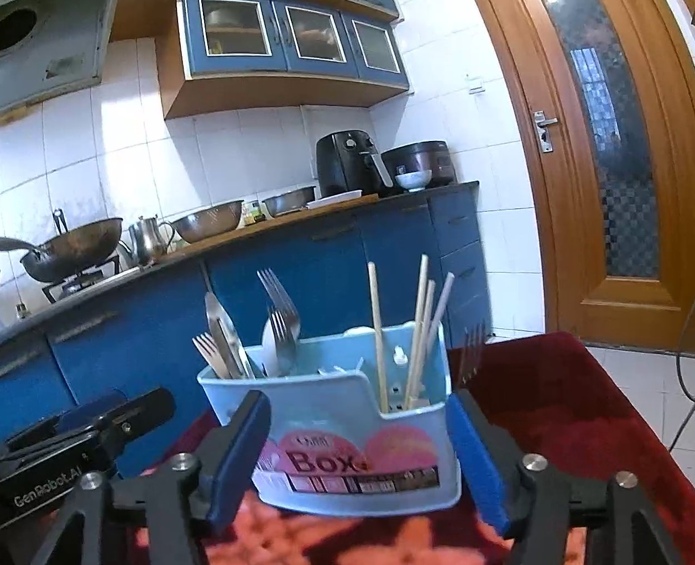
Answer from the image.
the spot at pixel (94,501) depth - 2.0 inches
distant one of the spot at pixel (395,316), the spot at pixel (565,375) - The spot at pixel (395,316)
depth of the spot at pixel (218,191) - 47.4 inches
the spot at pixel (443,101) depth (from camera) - 55.7 inches
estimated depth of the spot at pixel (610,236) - 42.2 inches
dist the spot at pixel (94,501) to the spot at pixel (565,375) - 17.0 inches
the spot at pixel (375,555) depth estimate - 7.3 inches
